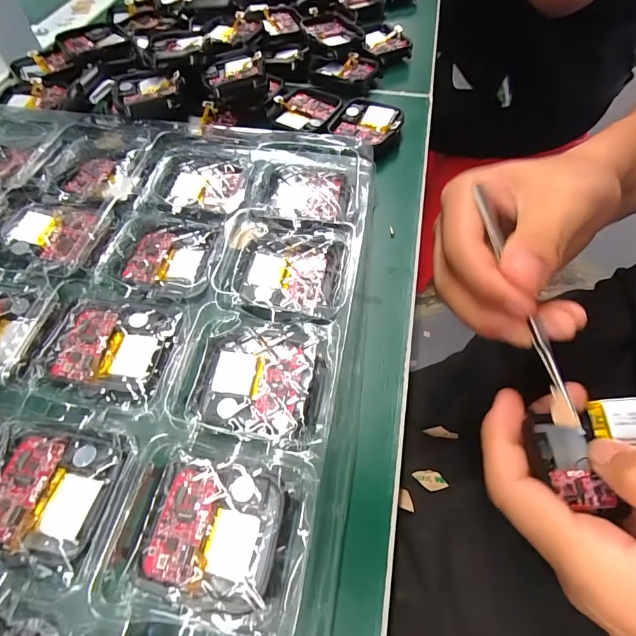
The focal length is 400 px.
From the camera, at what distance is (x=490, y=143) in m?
0.68

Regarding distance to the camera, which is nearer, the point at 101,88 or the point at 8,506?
the point at 8,506

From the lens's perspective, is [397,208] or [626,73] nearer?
[397,208]

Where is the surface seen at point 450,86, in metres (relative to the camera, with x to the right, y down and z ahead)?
(0.205, -0.358, 0.600)

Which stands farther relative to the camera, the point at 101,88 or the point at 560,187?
the point at 101,88

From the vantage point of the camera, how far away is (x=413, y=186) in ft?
0.71

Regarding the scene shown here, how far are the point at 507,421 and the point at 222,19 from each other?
0.31 metres

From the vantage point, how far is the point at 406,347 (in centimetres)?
16.5

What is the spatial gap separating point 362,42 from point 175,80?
0.445ft

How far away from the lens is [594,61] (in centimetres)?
55.7

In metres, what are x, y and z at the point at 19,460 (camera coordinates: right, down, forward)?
(-0.099, 0.047, 0.131)

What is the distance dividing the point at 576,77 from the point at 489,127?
12.9 centimetres

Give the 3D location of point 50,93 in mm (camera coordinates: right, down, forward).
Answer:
(-177, -149, 253)

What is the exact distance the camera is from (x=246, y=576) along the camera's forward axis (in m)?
0.12

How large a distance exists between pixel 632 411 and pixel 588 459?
0.03m

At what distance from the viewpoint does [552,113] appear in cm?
63.4

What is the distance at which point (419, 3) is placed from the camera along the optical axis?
339 mm

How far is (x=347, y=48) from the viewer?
0.874ft

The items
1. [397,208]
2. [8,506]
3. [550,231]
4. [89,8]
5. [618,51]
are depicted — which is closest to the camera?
[8,506]

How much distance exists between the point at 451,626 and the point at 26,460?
7.71 inches

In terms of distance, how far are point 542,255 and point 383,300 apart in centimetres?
7.2

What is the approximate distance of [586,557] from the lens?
0.454ft

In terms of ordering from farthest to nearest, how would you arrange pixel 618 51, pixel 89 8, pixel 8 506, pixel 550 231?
pixel 618 51 → pixel 89 8 → pixel 550 231 → pixel 8 506
